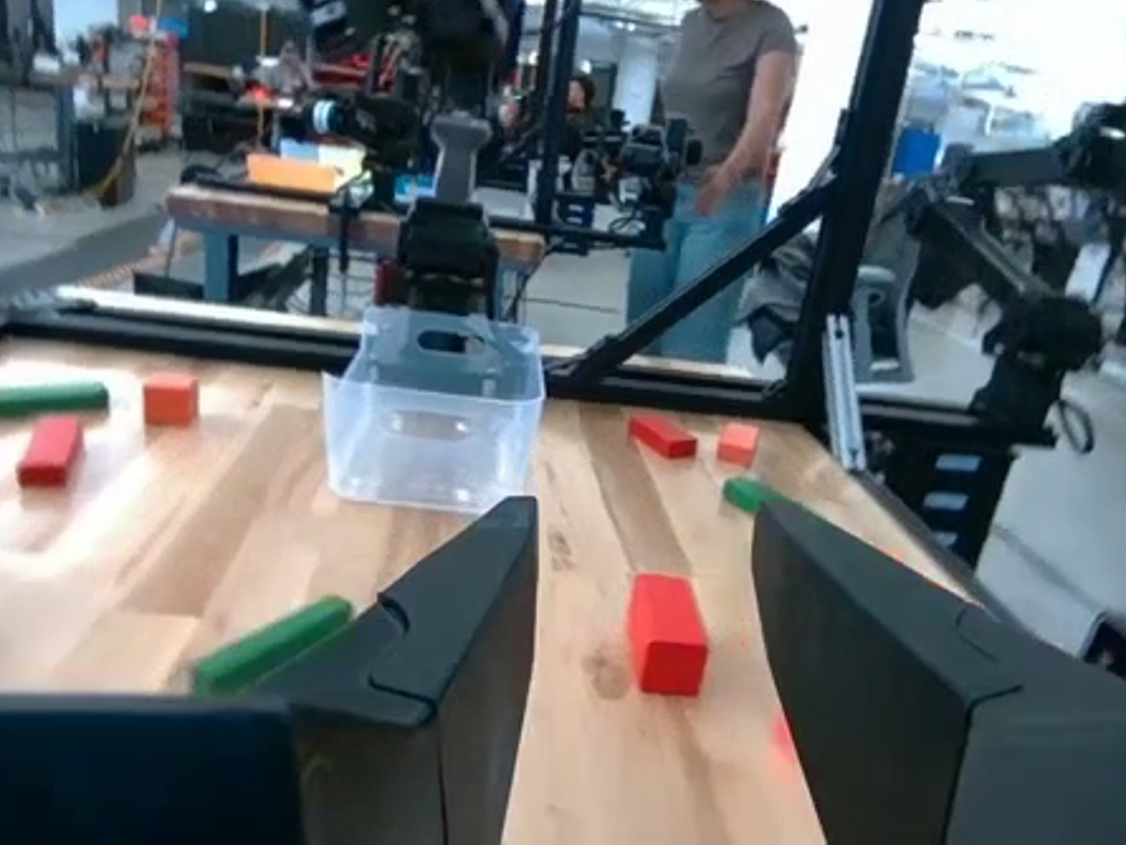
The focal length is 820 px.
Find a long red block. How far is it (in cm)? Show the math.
Location: (666, 621)
Edge pixels: (628, 635), (704, 635)
Size in pixels = 704 - 628 = 76 px
Actual size: about 3.8 cm
Depth = focal length * actual size / size in pixels = 820 * 3.8 / 76 = 41.0 cm
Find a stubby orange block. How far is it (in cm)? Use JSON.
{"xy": [170, 388], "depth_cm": 58.7}
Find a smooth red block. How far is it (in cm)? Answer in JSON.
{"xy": [656, 428], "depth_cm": 69.8}
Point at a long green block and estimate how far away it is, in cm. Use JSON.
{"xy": [49, 398], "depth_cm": 57.1}
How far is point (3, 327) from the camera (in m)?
0.689
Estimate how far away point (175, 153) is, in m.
4.714
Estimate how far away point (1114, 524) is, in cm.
305.5
